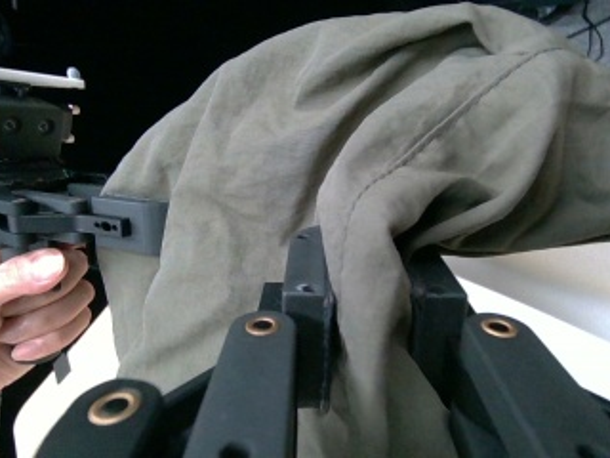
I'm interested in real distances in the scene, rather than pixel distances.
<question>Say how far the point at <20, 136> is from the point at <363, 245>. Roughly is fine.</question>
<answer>0.22 metres</answer>
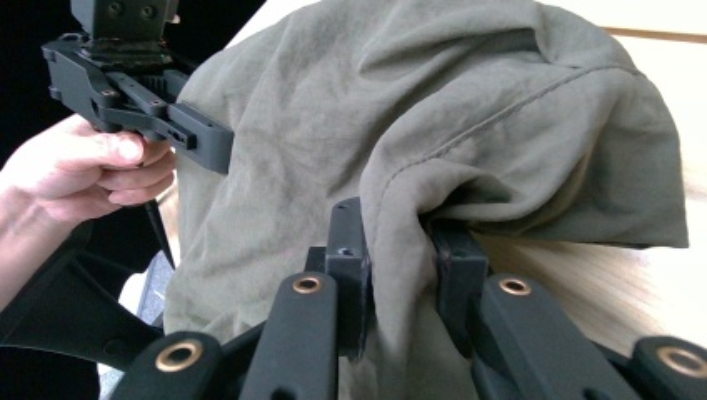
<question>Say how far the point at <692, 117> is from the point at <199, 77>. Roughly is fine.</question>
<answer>0.22 metres</answer>
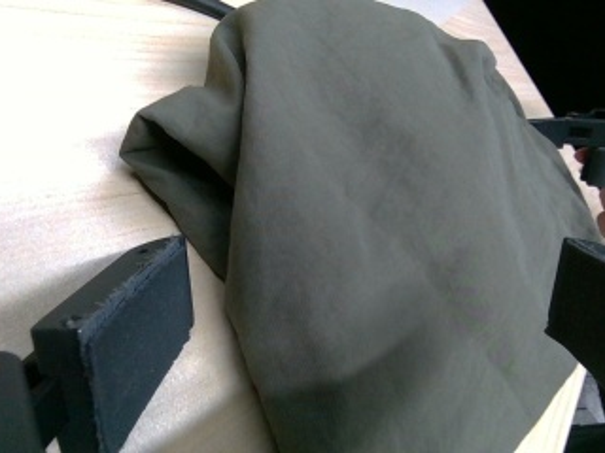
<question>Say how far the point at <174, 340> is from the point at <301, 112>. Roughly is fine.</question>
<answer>0.07 metres</answer>
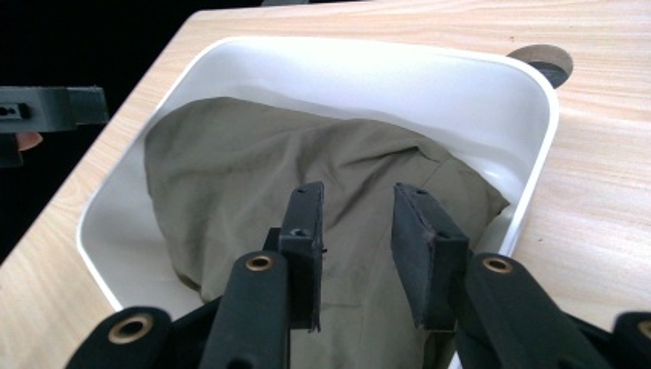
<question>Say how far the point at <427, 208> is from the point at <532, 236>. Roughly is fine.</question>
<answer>0.15 metres</answer>
